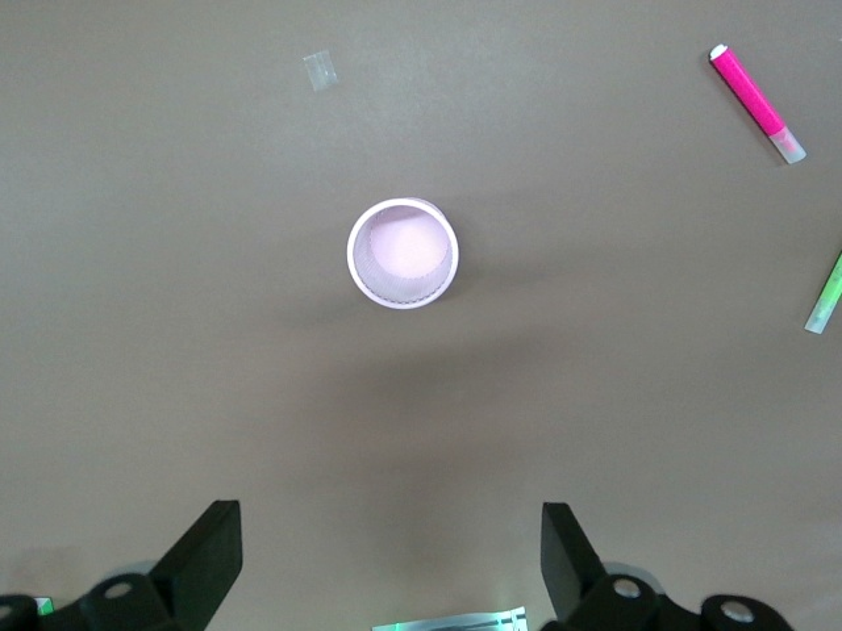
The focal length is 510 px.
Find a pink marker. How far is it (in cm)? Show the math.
Location: (724, 58)
Opposite edges: (714, 47), (800, 159)
Size in pixels = sqrt((800 - 714)^2 + (159 - 47)^2) = 141 px
Physical size: about 13.3 cm
Distance = focal length * physical size / size in pixels = 510 * 13.3 / 141 = 48.1 cm
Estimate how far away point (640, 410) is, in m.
0.55
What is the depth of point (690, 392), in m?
0.54
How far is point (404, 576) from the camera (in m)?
0.61
